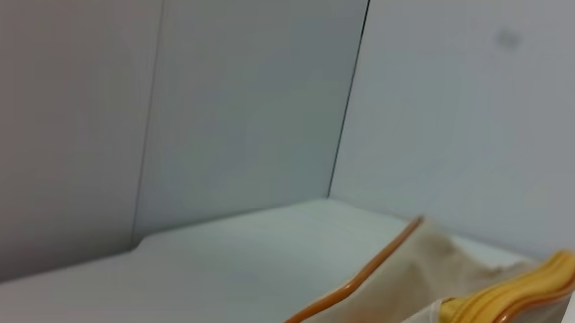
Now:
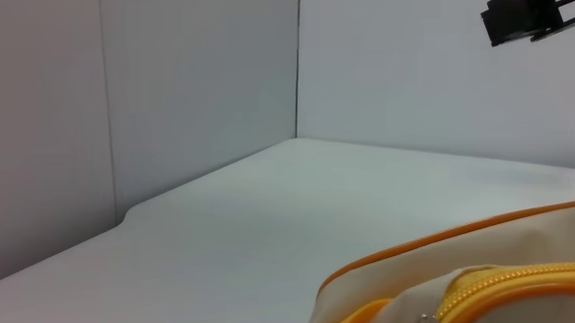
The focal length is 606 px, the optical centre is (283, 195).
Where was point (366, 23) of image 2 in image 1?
[418, 97]
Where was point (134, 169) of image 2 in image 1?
[158, 198]
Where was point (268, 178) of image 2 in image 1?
[291, 233]
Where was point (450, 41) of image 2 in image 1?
[501, 130]
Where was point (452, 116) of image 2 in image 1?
[491, 205]
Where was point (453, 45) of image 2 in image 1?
[504, 134]
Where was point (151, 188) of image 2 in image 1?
[171, 220]
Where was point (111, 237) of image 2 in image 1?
[119, 262]
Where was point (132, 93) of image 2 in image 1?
[172, 121]
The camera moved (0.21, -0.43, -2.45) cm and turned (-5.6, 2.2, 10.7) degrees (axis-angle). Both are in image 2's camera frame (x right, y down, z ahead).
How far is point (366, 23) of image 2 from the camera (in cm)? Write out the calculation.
Same point in image 1: (418, 97)
Lens distortion: small
Without the rotation = (418, 97) rotated by (5.6, -2.2, -10.7) degrees = (370, 15)
Shift in y = 15 - 23 = -8 px, too small to triangulate
Depth ≈ 86.1 cm
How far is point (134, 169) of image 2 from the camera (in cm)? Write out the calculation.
Same point in image 1: (158, 198)
Lens distortion: small
Without the rotation = (158, 198) rotated by (5.6, -2.2, -10.7) degrees = (131, 164)
Shift in y = 164 - 169 = -5 px, too small to triangulate
Depth ≈ 61.2 cm
